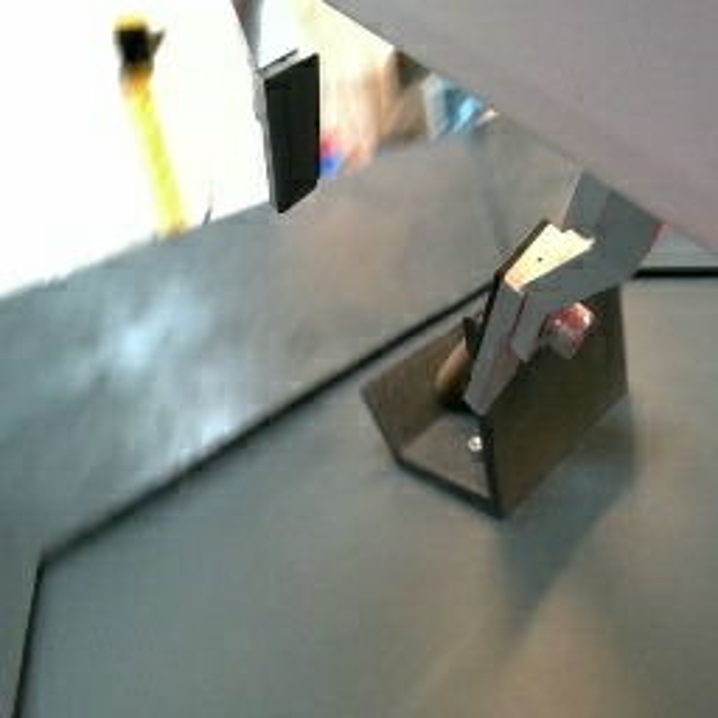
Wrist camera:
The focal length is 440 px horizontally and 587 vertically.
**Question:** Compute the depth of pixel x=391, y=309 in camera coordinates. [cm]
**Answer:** 46.3 cm

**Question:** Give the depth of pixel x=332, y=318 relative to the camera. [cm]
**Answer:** 44.2 cm

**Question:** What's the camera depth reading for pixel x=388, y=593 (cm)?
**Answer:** 19.1 cm

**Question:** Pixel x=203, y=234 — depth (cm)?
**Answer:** 46.1 cm

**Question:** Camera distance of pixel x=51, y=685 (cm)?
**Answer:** 20.8 cm

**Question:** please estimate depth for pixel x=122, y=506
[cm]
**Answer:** 32.5 cm

